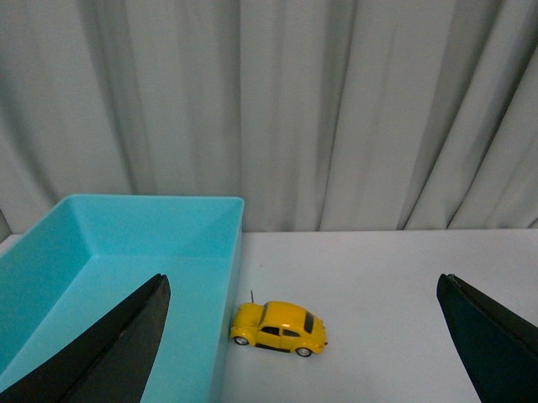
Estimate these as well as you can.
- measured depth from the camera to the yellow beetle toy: 35.1 cm
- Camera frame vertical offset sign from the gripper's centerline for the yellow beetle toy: Down
